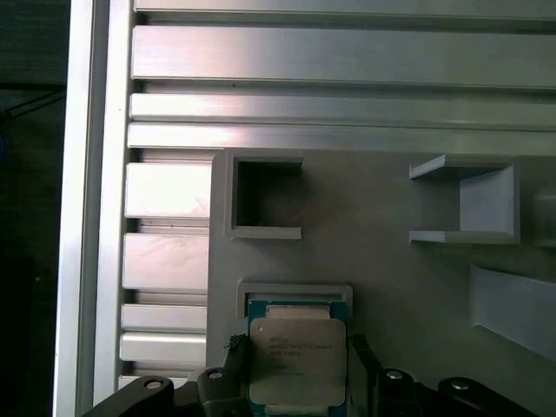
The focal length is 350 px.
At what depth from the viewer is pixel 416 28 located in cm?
19.8

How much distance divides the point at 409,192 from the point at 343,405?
111 millimetres

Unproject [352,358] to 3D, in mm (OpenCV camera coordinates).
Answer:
(32, 61, 143)

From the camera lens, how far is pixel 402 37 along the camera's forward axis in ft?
0.640

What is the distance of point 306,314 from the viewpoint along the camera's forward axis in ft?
0.509

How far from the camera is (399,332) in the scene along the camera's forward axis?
0.183 meters

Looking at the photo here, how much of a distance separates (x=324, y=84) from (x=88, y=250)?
0.164 meters

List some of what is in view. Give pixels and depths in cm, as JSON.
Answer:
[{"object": "cpu", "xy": [299, 347], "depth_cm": 15.0}, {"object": "grey holder plate", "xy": [392, 277], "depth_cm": 18.4}]

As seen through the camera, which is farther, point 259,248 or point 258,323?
point 259,248

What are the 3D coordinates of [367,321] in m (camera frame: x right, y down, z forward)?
(0.049, 0.059, 0.183)

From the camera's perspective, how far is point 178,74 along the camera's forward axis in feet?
0.644

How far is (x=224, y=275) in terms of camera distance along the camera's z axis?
0.606 ft

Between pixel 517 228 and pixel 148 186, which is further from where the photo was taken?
pixel 148 186

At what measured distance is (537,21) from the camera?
0.639 ft

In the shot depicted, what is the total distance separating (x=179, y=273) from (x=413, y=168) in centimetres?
14.0

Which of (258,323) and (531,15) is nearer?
(258,323)

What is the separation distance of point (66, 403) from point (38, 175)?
108.6 cm

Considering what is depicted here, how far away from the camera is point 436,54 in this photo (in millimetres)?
194
